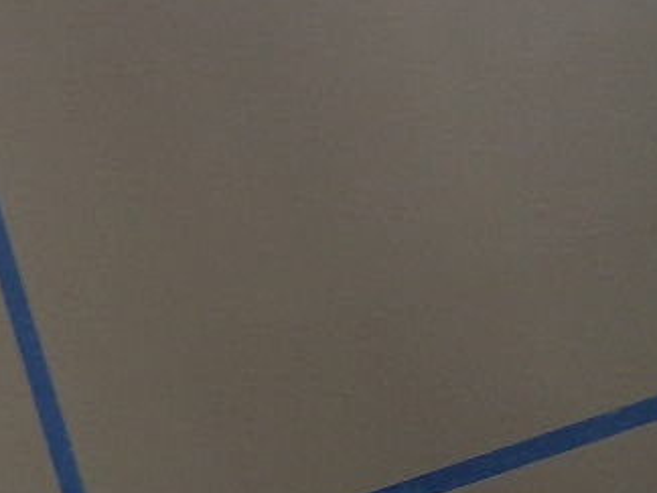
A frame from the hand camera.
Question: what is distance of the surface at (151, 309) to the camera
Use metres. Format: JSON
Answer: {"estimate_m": 0.422}

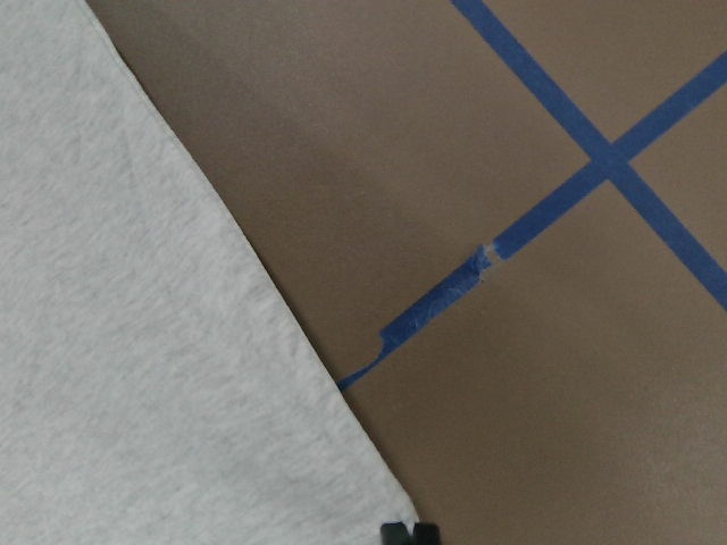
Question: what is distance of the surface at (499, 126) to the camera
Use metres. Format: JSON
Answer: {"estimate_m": 0.222}

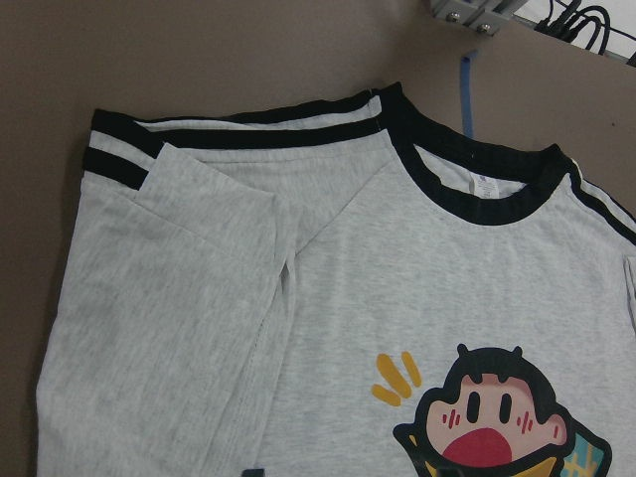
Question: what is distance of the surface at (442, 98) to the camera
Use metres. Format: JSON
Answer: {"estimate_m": 0.366}

